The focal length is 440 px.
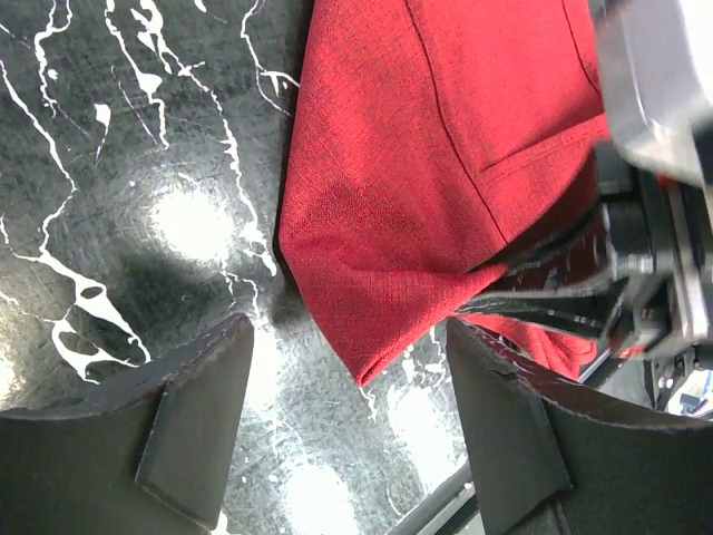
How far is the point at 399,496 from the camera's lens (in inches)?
10.22

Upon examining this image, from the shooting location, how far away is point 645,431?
5.3 centimetres

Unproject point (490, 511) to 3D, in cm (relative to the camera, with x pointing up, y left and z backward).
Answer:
(-5.9, -3.3, -10.6)

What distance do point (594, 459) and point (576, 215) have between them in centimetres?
12.1

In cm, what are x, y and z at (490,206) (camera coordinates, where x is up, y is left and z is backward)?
(3.9, -8.0, -26.1)

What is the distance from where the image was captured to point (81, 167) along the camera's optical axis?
0.156 m

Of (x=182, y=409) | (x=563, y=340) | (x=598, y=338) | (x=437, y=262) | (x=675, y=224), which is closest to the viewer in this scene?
(x=182, y=409)

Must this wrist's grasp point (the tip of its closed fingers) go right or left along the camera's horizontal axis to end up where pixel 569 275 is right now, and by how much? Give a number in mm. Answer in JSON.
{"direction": "right", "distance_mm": 83}

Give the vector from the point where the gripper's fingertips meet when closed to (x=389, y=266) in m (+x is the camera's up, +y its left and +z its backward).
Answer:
(0.022, -0.018, -0.074)

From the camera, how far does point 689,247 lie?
13.2 cm

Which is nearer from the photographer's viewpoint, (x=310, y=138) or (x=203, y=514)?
(x=203, y=514)

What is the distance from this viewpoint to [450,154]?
24.1 centimetres

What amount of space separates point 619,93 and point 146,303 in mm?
171

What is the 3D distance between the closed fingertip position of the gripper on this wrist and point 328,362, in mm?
79

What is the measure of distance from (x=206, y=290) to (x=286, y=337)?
1.76 inches

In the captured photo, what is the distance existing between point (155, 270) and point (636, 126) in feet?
0.543

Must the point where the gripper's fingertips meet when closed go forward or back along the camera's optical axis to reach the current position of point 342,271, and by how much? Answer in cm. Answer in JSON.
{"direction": "forward", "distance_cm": 3.9}

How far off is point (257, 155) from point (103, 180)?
6.2cm

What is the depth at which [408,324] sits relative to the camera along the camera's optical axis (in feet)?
0.586

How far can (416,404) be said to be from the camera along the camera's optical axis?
25.9 cm

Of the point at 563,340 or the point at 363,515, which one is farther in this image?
the point at 563,340

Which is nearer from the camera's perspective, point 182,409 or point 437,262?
point 182,409

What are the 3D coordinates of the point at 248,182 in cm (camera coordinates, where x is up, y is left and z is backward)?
(3.9, 4.8, -19.0)

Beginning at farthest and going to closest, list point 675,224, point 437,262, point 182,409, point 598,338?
point 437,262 → point 598,338 → point 675,224 → point 182,409

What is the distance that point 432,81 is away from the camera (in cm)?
22.7

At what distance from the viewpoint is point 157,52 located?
0.165 metres

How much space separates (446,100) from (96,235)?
18.1cm
